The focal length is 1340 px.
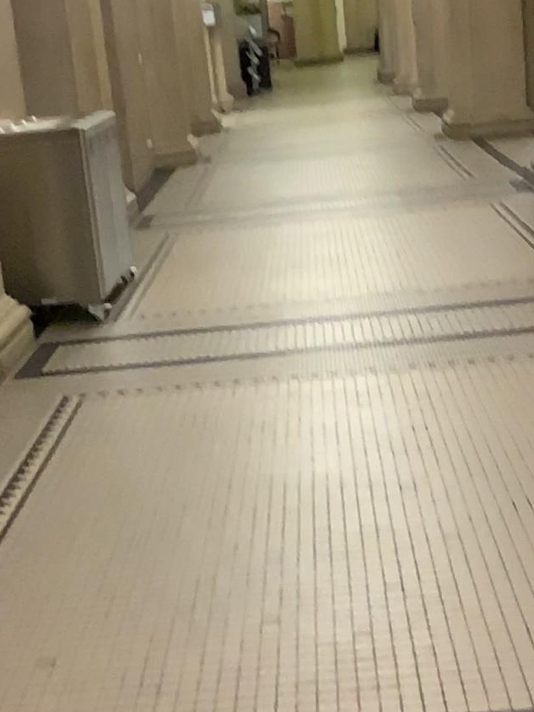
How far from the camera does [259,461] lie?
4278 mm

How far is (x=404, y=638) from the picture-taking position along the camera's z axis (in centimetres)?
304

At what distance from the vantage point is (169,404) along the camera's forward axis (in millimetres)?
4963

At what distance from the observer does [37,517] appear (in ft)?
13.2

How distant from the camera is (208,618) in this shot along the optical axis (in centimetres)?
323
